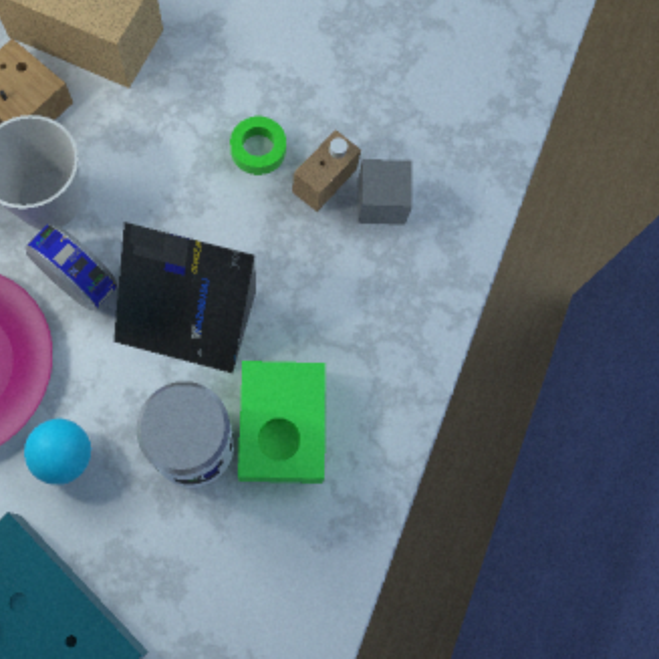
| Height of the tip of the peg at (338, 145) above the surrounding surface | 1cm |
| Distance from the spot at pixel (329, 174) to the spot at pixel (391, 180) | 6cm |
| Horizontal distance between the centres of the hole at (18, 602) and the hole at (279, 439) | 25cm |
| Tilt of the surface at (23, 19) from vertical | 0° |
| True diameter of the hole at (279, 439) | 4cm |
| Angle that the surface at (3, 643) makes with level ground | 0° |
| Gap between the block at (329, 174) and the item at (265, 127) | 3cm |
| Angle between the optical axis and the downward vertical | 15° |
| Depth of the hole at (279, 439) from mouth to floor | 2cm |
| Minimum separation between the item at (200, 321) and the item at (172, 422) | 4cm |
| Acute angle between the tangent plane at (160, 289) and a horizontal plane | 52° |
